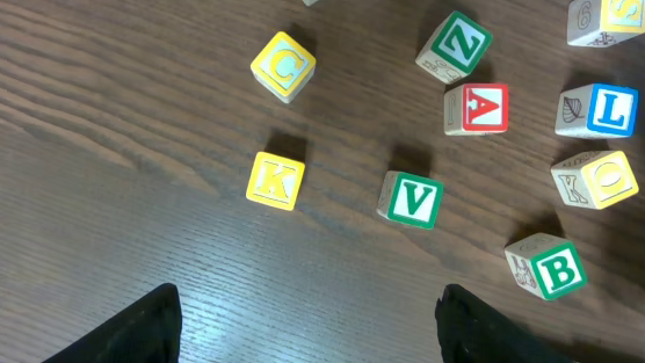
Guess how far the spot at (379, 63) is from the lens. Answer: Approx. 25.8 cm.
Can you tell how far the spot at (364, 20) is from the camera? Answer: Approx. 25.6 cm.
What's the z-distance of the spot at (63, 160) from the camera? Answer: Approx. 24.6 cm.
Which one's nearer, the spot at (116, 336) or the spot at (544, 164)? Answer: The spot at (116, 336).
Let me check the distance from the spot at (379, 63) to the spot at (544, 164). Answer: Approx. 13.6 cm.
